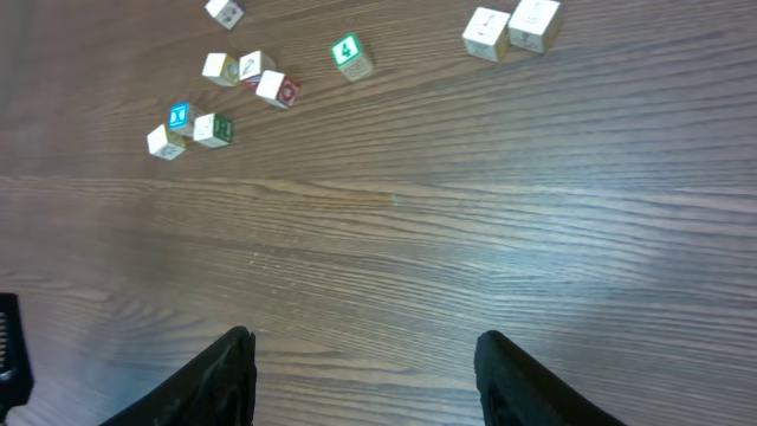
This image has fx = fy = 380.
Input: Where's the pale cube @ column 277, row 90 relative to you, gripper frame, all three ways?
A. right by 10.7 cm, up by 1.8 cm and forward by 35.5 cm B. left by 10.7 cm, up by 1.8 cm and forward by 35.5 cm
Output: B. left by 10.7 cm, up by 1.8 cm and forward by 35.5 cm
